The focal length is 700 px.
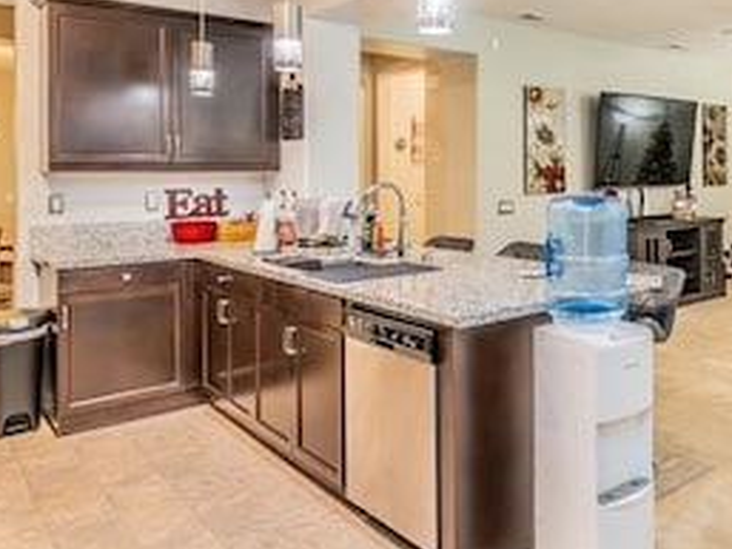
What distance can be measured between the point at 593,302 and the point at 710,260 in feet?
17.6

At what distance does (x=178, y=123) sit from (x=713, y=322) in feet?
14.6

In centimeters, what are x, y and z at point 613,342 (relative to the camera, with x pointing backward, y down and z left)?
(-196, 20, -73)

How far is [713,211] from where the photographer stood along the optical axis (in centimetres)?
751

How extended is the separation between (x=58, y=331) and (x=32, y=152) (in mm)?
1118

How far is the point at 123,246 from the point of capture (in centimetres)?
458

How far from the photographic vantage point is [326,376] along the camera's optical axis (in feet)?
9.70

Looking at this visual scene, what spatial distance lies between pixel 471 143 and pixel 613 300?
3.80 meters

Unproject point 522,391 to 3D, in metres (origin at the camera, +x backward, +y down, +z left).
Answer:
(-2.34, 0.38, -0.54)

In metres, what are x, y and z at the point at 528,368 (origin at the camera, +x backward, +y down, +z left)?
(-2.34, 0.31, -0.57)

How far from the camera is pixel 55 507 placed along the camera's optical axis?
328 cm

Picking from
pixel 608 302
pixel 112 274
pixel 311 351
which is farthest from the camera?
pixel 112 274

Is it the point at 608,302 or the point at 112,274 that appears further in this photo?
the point at 112,274

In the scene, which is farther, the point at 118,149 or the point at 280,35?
the point at 118,149

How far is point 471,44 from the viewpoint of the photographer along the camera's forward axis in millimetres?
5537

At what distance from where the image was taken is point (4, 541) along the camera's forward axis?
3.05 meters

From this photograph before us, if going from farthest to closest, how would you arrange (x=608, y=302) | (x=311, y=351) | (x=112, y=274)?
(x=112, y=274) > (x=311, y=351) > (x=608, y=302)

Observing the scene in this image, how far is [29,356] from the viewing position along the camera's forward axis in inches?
164

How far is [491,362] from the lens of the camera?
2.25m

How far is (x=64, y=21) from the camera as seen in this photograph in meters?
4.16

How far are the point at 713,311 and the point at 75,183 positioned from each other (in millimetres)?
5207

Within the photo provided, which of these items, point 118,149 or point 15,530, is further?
point 118,149

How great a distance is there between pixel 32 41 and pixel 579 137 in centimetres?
437
